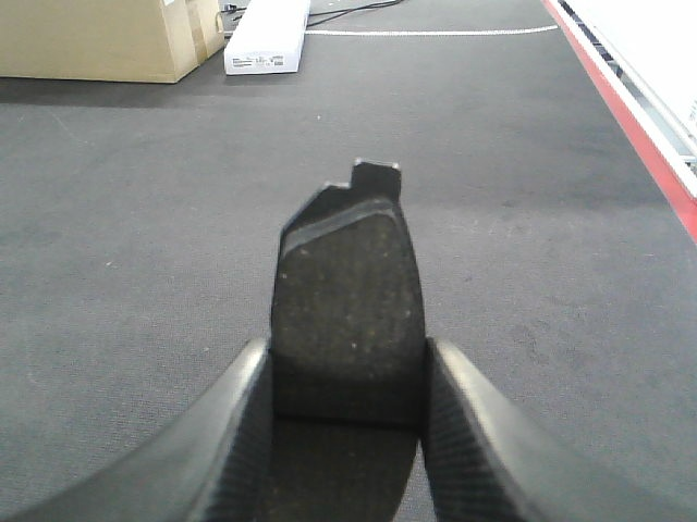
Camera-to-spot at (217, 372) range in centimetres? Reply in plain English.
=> The depth is 45.0 centimetres.
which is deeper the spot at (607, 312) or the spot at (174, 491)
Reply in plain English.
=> I'd go with the spot at (607, 312).
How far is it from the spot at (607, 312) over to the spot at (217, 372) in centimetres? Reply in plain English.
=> I get 34.8 centimetres.
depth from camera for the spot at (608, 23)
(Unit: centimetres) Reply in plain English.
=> I'd estimate 105.5 centimetres.
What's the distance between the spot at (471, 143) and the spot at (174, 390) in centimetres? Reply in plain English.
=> It's about 53.6 centimetres.
